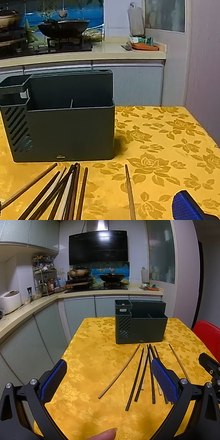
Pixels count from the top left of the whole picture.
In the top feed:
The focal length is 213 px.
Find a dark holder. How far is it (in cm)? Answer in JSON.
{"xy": [65, 130], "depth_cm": 38.8}
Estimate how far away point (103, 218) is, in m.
0.30
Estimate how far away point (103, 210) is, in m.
0.31
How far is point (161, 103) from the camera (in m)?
1.14
